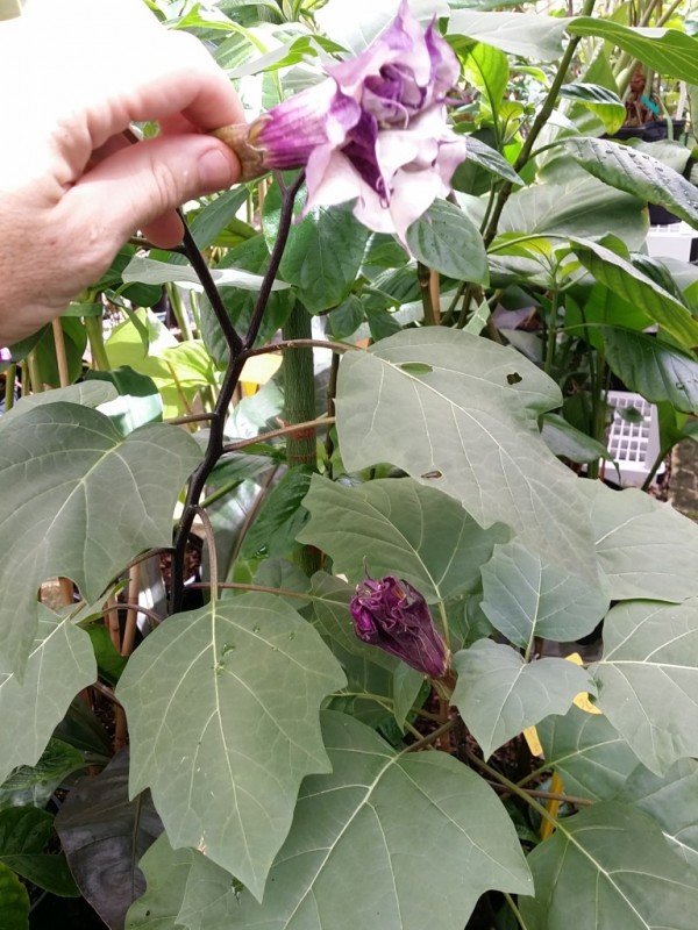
In camera coordinates, the plant stem at x=229, y=377 has a depth of 0.55 m.
In this image, the depth of the lobed leaf at x=228, y=725 is roughly 0.51 m.
The depth of the white plastic crate at x=632, y=440 exceeds that of the green leaf at x=387, y=844 by 0.80 m.
